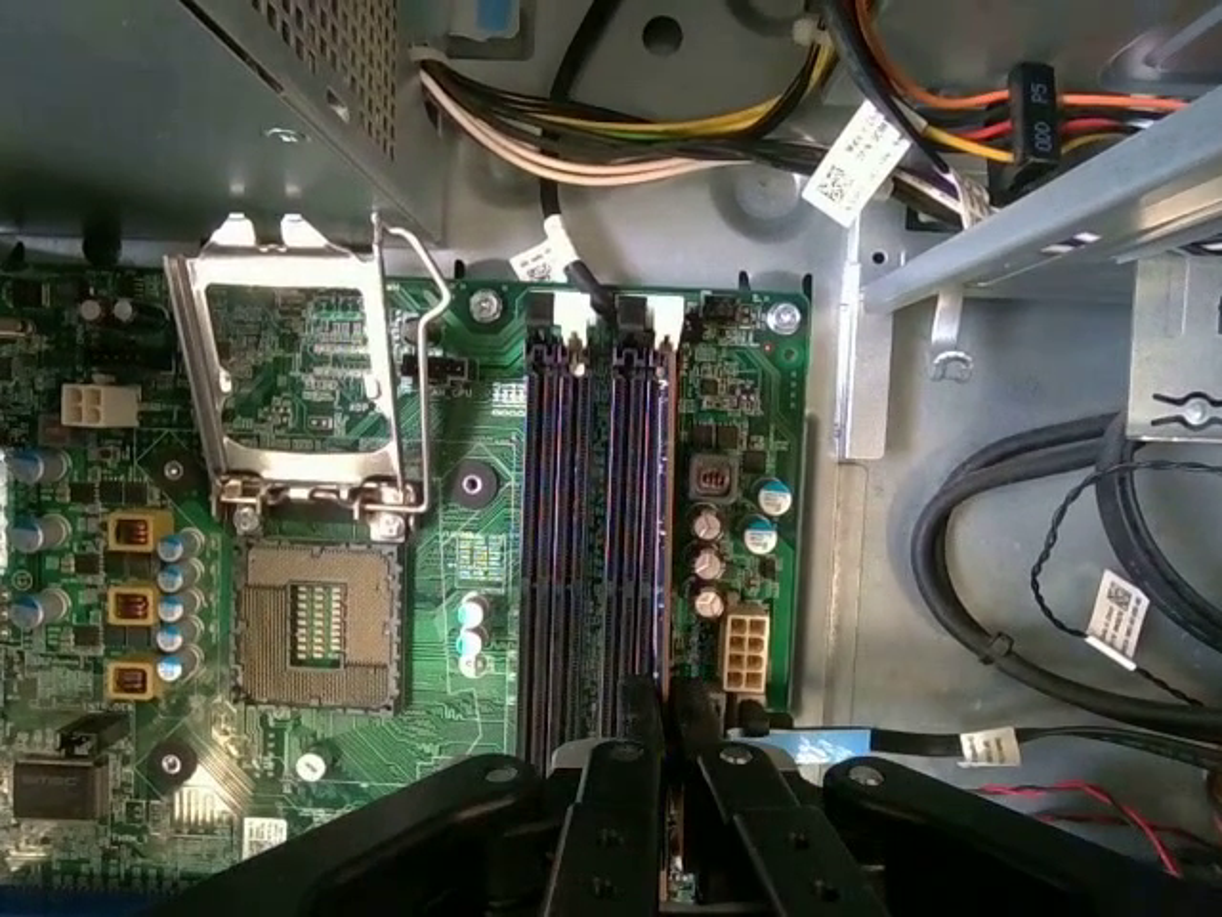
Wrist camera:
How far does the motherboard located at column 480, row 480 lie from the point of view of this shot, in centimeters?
~18.6 cm.
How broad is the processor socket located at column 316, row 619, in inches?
~1.6 in.
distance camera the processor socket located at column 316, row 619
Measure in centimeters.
~18.8 cm.
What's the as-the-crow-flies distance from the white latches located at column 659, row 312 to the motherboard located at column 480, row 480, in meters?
~0.060 m.
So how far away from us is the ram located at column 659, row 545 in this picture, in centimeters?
~17.3 cm.
